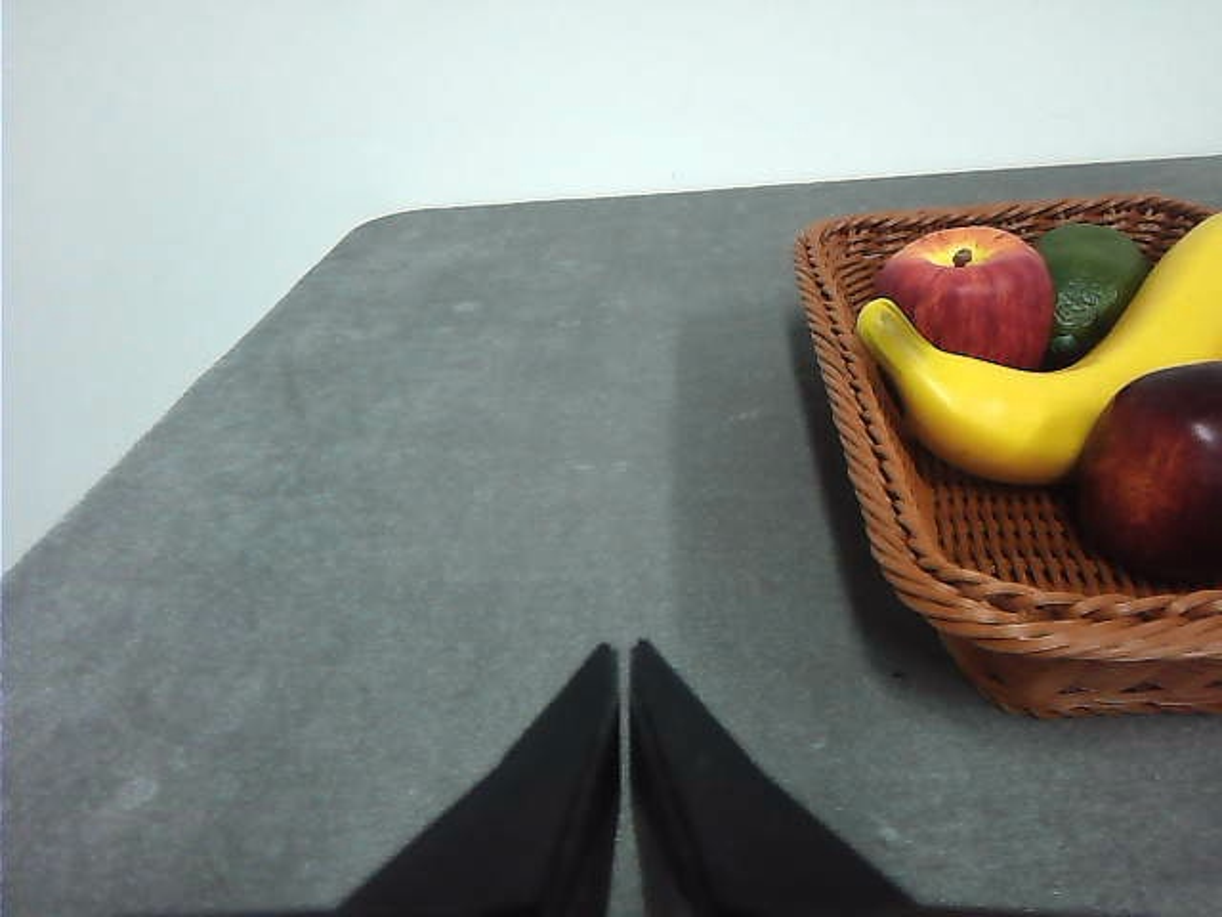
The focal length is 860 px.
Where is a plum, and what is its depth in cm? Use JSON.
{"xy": [1158, 470], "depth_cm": 25.2}
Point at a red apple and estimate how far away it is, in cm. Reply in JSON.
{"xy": [963, 295], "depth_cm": 32.4}
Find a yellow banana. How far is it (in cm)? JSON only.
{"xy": [1041, 392], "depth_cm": 29.6}
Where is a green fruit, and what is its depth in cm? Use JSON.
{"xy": [1089, 279], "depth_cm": 36.1}
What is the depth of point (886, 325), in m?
0.299
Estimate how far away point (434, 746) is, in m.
0.257
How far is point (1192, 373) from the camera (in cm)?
26.0
